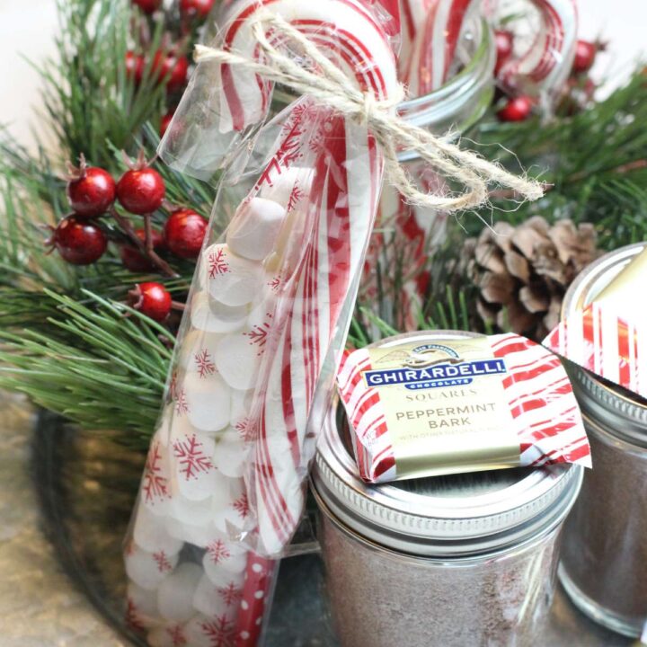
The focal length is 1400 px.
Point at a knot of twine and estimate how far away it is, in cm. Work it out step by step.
Pixel: (373, 119)
Edge pixels: (198, 46), (532, 199)
Size in pixels = sqrt((532 - 198)^2 + (199 - 46)^2) = 367 px
Physical size ≈ 8.9 cm
Depth = focal length * physical size / size in pixels = 1400 * 8.9 / 367 = 34.0 cm
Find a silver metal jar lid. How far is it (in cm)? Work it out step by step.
Pixel: (441, 498)
Edge pixels: (312, 479), (565, 514)
Size in pixels = sqrt((565 - 312)^2 + (514 - 479)^2) = 255 px
Physical size ≈ 6.8 cm
Depth = focal length * physical size / size in pixels = 1400 * 6.8 / 255 = 37.3 cm
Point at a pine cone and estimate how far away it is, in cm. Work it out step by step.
Pixel: (527, 271)
Edge pixels: (476, 311), (591, 225)
Size in pixels = sqrt((591 - 476)^2 + (311 - 225)^2) = 144 px
Physical size ≈ 5.1 cm
Depth = focal length * physical size / size in pixels = 1400 * 5.1 / 144 = 49.6 cm
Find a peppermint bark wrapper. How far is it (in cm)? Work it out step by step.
Pixel: (459, 407)
Edge pixels: (344, 403), (578, 409)
Size in pixels = sqrt((578 - 344)^2 + (409 - 403)^2) = 234 px
Physical size ≈ 6.4 cm
Depth = focal length * physical size / size in pixels = 1400 * 6.4 / 234 = 38.3 cm
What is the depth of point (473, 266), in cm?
50.7
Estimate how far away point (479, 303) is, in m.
0.493
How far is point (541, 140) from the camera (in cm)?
55.8
